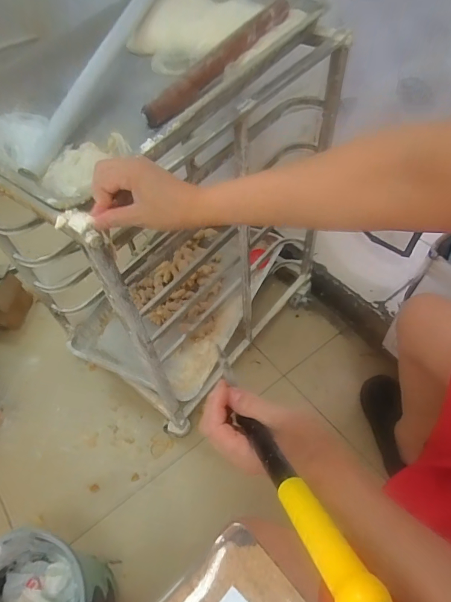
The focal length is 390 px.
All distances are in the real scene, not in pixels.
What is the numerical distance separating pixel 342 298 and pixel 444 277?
434 mm

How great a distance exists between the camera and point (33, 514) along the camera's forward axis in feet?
3.15

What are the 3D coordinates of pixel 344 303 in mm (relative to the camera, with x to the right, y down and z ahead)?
(362, 13, 1172)

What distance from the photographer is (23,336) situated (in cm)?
125.7

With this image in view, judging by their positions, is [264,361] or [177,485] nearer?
[177,485]

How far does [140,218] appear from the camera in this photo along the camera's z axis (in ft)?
1.39

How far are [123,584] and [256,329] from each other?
2.340 ft

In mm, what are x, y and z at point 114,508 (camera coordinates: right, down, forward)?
(-280, 529, 947)

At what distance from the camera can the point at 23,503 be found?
0.99m

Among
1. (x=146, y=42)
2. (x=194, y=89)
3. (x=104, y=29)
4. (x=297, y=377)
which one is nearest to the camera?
(x=194, y=89)

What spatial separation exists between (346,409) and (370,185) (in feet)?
2.82

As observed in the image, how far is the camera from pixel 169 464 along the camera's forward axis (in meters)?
1.00

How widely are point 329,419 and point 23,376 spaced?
932 mm

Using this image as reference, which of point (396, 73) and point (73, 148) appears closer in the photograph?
point (73, 148)

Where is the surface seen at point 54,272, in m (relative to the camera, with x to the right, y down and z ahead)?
(-0.407, -0.063, 0.933)

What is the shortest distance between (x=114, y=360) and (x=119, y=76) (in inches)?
24.93

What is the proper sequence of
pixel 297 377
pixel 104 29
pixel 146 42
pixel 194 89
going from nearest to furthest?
pixel 194 89 → pixel 146 42 → pixel 104 29 → pixel 297 377

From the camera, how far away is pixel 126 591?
83.4 cm

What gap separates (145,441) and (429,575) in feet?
2.83

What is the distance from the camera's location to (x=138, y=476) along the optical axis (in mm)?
985

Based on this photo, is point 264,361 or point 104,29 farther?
point 264,361

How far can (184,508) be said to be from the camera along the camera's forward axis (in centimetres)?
94.4

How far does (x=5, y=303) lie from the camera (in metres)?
1.19
